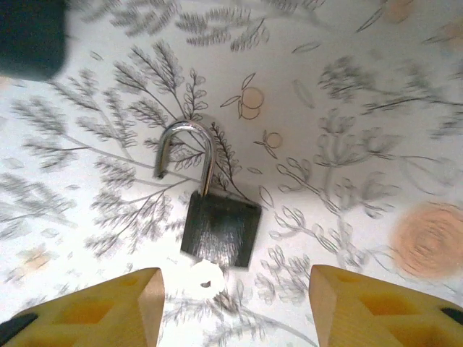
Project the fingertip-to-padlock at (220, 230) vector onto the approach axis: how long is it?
Approximately 3.1 centimetres.
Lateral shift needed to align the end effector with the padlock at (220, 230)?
Left by 0.7 centimetres.
